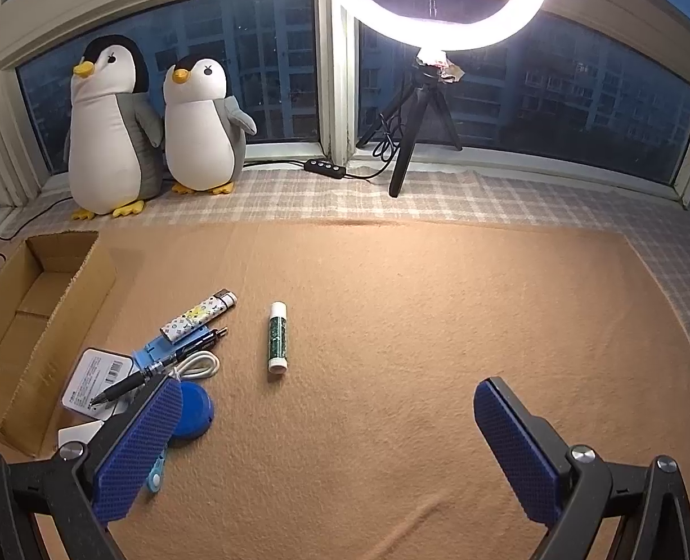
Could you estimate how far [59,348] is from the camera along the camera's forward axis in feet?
0.818

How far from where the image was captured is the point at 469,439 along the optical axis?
9.69 inches

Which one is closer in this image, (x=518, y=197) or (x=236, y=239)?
(x=236, y=239)

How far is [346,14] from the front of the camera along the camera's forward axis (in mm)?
381

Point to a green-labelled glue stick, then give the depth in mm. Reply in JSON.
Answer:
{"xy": [278, 337], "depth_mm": 297}

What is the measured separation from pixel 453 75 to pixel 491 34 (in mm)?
95

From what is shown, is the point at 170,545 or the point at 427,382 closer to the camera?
the point at 170,545

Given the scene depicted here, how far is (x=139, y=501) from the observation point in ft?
0.644

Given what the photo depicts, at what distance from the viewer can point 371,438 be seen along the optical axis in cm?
25.0

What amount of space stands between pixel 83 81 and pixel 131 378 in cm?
44.9

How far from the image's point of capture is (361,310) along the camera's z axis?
341 millimetres

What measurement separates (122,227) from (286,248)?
274 mm

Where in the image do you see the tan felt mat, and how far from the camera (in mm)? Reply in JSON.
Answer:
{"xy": [381, 337], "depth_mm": 319}

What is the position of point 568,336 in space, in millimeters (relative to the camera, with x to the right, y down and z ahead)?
(241, 60, 314)

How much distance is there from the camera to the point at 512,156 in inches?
22.53

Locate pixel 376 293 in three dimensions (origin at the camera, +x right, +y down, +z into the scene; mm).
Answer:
(33, 14, 358)

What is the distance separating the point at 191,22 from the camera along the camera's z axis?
1.317 ft

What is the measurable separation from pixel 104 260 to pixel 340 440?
0.327 metres

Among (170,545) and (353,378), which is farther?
(353,378)
